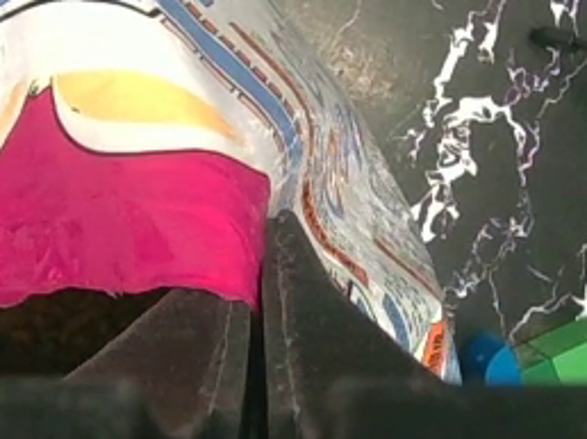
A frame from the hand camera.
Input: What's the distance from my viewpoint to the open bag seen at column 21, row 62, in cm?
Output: It's roughly 15.0 centimeters from the lens.
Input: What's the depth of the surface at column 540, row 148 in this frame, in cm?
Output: Close to 49.3 centimeters.
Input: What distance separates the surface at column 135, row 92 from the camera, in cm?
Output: Roughly 14.2 centimeters.
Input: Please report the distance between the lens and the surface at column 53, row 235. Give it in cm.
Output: Its depth is about 13.5 centimeters.
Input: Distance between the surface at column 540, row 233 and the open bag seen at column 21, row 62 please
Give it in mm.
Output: Close to 396 millimeters.
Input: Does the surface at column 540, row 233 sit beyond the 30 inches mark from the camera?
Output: no
